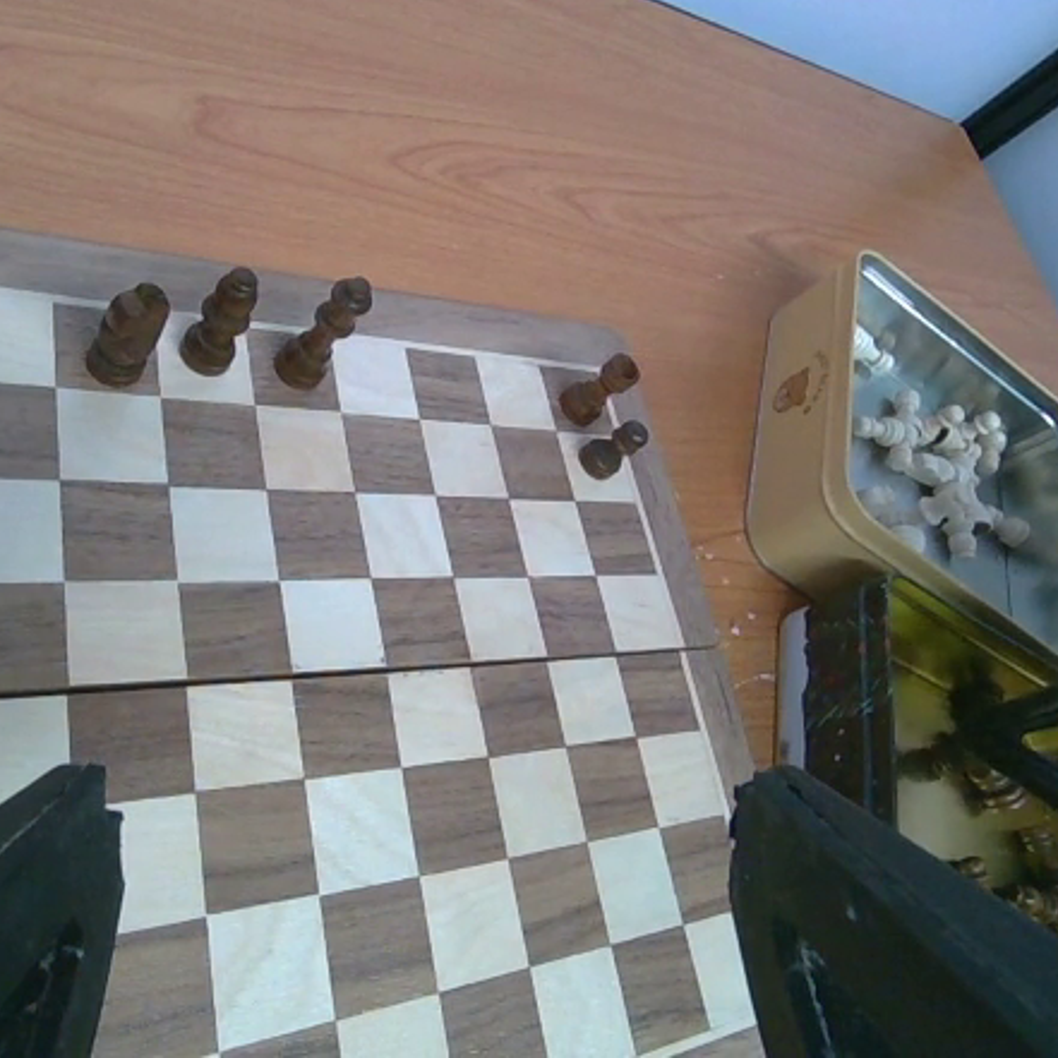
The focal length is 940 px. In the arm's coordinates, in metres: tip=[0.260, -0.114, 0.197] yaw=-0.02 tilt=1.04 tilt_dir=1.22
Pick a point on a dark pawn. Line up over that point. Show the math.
Dark pawn: at (207, 349)
Spot straight below the gripper: (96, 933)
Offset right in the picture ≈ 0.005 m
Offset up in the picture ≈ 0.165 m
Picture right, in the arm's axes = (cos(yaw), sin(yaw)) = (cos(-0.02), sin(-0.02)) = (1.000, -0.020)
Picture up, in the arm's axes = (-sin(yaw), cos(yaw)) = (0.020, 1.000)
Move = offset right * picture right + offset up * picture up = 0.005 * (1.000, -0.020) + 0.165 * (0.020, 1.000) = (0.008, 0.165) m
Target = tip + move = (0.260, -0.114) + (0.008, 0.165) = (0.268, 0.051) m
Distance to move = sqrt(0.008^2 + 0.165^2) = 0.165 m
Lined up before moving (within 0.02 m)? 0.165 >= 0.02, so no
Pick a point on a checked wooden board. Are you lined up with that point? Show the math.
Checked wooden board: at (387, 672)
Spot straight below the gripper: (96, 933)
Offset right in the picture ≈ 0.075 m
Offset up in the picture ≈ 0.076 m
Picture right, in the arm's axes = (cos(yaw), sin(yaw)) = (cos(-0.02), sin(-0.02)) = (1.000, -0.020)
Picture up, in the arm's axes = (-sin(yaw), cos(yaw)) = (0.020, 1.000)
Move = offset right * picture right + offset up * picture up = 0.075 * (1.000, -0.020) + 0.076 * (0.020, 1.000) = (0.077, 0.074) m
Target = tip + move = (0.260, -0.114) + (0.077, 0.074) = (0.337, -0.040) m
Distance to move = sqrt(0.077^2 + 0.074^2) = 0.107 m
Lined up (within 0.02 m)? 0.107 >= 0.02, so no
